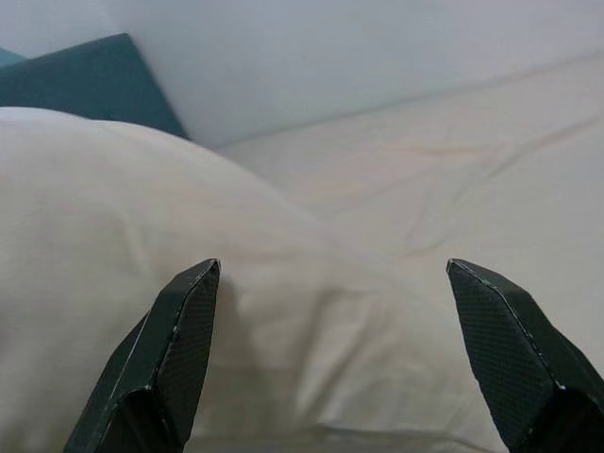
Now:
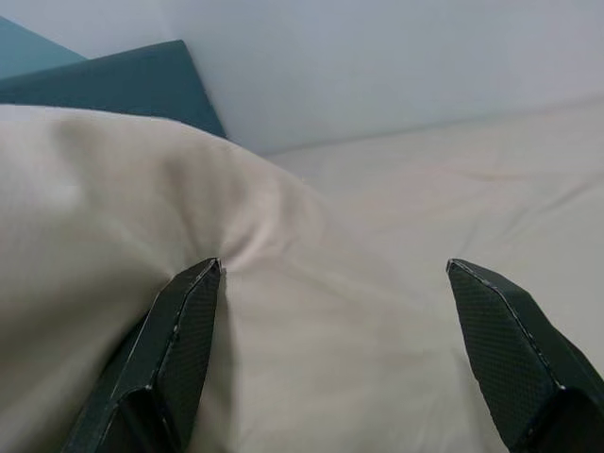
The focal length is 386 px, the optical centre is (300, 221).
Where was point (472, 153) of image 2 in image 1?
[421, 131]
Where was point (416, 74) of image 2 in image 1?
[363, 56]
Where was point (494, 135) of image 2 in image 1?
[440, 112]
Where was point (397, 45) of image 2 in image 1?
[343, 29]
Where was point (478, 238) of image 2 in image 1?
[424, 213]
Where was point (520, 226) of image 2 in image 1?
[462, 199]
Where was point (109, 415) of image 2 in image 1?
on the gripper
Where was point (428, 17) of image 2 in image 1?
out of view
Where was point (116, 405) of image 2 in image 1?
on the gripper
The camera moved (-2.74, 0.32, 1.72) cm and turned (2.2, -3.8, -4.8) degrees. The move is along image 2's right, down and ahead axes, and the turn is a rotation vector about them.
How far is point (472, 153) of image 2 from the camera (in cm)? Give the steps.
Match in image 1: (421, 131)
Lens distortion: small
Without the rotation = (421, 131) rotated by (-2.2, 3.8, 4.8) degrees = (455, 156)
Disparity in x = 455 - 472 = -17 px
Pixels from centre = 455 - 300 = 155 px
Depth = (focal length * move right - pixels from centre * move ahead) / disparity = (386 * (-2.74) - 155 * 1.72) / (-17) = (-1057.64 - 266.6) / (-17) = -1324.24 / (-17) = 77.9 cm
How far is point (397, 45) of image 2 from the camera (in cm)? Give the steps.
Match in image 1: (343, 29)
Lens distortion: small
Without the rotation = (343, 29) rotated by (-2.2, 3.8, 4.8) degrees = (383, 50)
Disparity in x = 383 - 397 = -14 px
Pixels from centre = 383 - 300 = 83 px
Depth = (focal length * move right - pixels from centre * move ahead) / disparity = (386 * (-2.74) - 83 * 1.72) / (-14) = (-1057.64 - 142.76) / (-14) = -1200.4 / (-14) = 85.7 cm
